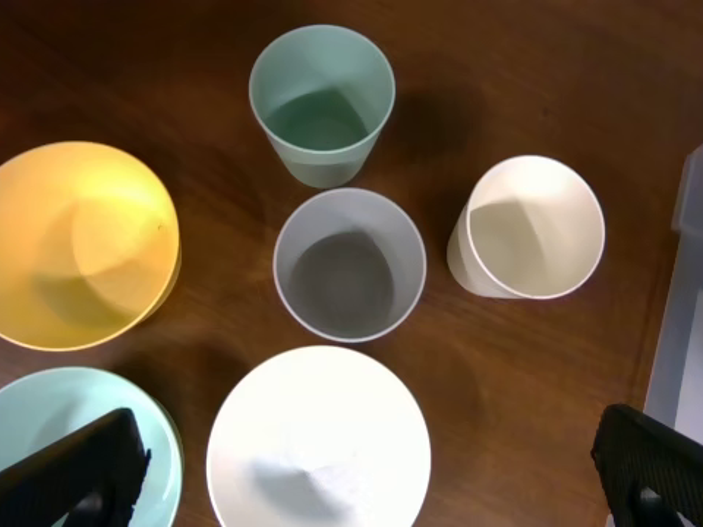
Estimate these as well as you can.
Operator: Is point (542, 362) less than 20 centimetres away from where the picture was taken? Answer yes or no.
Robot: no
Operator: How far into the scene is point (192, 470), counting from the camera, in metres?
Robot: I'd estimate 0.293 metres.
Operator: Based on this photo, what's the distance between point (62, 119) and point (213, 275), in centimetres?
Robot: Estimated: 15.4 centimetres.
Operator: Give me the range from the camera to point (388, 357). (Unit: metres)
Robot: It's roughly 0.311 metres from the lens.
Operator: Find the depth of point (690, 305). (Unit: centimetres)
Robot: The camera is 32.5 centimetres from point (690, 305).
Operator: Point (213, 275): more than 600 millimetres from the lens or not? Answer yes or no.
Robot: no
